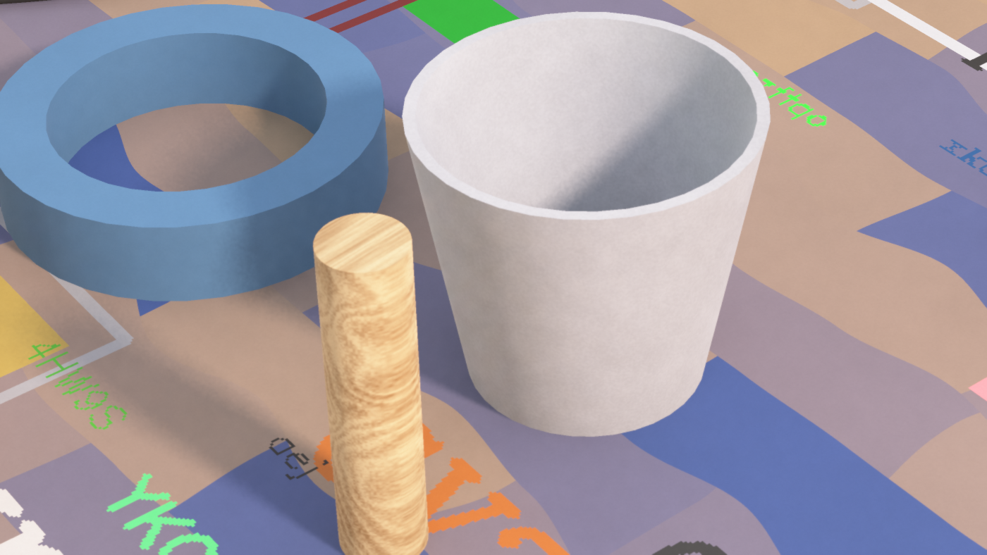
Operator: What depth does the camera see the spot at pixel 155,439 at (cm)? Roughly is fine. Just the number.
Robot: 59
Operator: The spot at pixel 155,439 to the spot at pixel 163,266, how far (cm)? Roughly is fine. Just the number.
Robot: 5
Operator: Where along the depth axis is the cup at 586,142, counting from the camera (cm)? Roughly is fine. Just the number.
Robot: 61
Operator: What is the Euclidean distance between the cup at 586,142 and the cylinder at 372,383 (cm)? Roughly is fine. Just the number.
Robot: 12
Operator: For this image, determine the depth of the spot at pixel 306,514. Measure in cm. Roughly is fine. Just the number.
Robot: 57
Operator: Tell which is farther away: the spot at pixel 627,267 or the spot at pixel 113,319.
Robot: spot at pixel 113,319
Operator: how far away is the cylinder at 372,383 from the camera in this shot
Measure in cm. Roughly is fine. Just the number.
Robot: 52
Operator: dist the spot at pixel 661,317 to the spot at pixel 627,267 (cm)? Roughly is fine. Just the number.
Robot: 2
